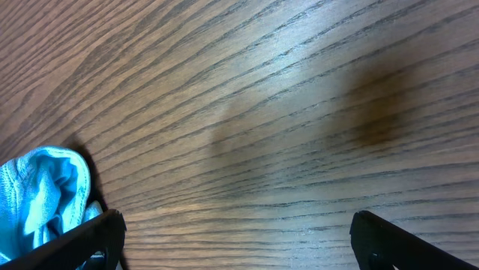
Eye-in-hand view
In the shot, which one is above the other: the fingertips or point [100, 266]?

The fingertips

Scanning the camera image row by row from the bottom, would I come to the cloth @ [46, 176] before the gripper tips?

No

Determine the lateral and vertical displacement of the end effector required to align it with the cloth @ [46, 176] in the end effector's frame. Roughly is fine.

Left by 14cm; down by 3cm

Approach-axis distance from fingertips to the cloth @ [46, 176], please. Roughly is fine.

About 8cm

